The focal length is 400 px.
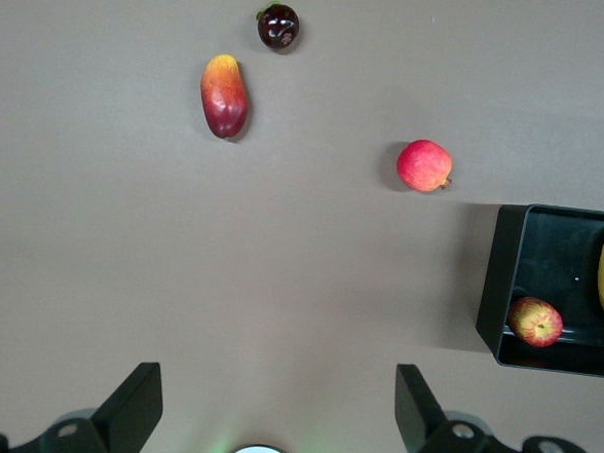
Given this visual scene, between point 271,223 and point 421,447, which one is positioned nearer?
point 421,447

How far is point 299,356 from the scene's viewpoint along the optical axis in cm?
69.7

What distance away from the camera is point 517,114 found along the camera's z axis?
62.5 cm

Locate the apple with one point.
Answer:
(535, 322)

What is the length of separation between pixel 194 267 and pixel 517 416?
24.82 inches

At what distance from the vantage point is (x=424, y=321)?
68.0 centimetres

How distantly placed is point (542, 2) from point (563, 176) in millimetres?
266

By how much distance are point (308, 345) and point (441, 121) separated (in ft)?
1.42

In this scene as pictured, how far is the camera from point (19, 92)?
2.134ft

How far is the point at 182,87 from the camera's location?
25.22 inches

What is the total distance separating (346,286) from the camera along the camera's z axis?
2.217 feet

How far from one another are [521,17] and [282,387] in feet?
2.35

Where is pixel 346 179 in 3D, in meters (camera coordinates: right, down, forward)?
(0.073, -0.077, 0.650)

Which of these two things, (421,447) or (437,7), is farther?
(437,7)

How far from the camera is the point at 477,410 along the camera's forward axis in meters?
0.70

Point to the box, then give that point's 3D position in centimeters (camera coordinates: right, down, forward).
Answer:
[495, 280], at (30.6, 8.6, 62.3)

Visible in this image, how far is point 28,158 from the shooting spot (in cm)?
66.5

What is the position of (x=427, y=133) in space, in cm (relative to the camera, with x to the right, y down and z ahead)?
(20.0, -14.9, 63.4)

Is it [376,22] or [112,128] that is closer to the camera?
[376,22]
